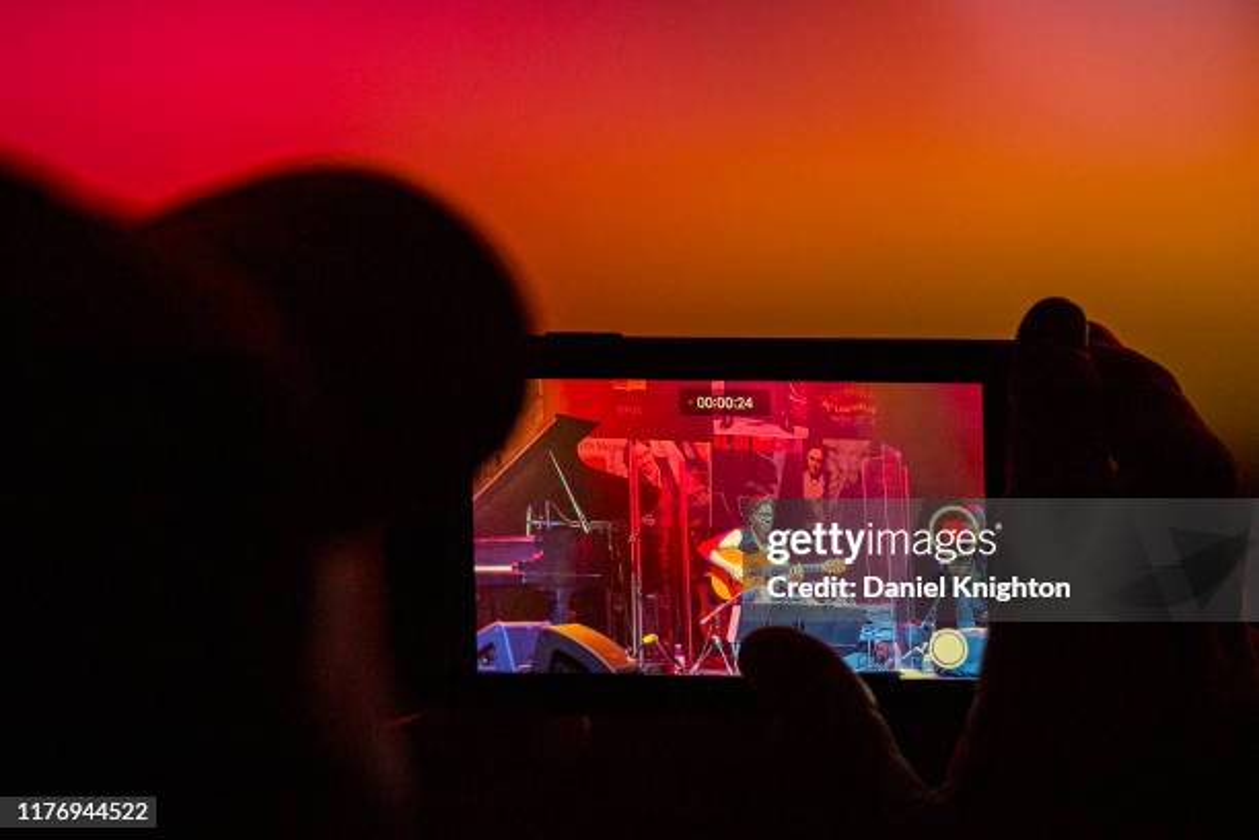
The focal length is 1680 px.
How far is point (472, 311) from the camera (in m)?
0.288
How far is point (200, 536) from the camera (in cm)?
24.0
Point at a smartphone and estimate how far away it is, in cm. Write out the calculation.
Position in the image: (718, 495)
Endpoints: (472, 552), (1002, 449)
Apparent size = √((1002 − 472)² + (552 − 449)²) = 540 px
Actual size ≈ 12.5 cm
Depth = focal length × actual size / apparent size = 1680 × 12.5 / 540 = 38.9 cm
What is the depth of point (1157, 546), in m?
0.319
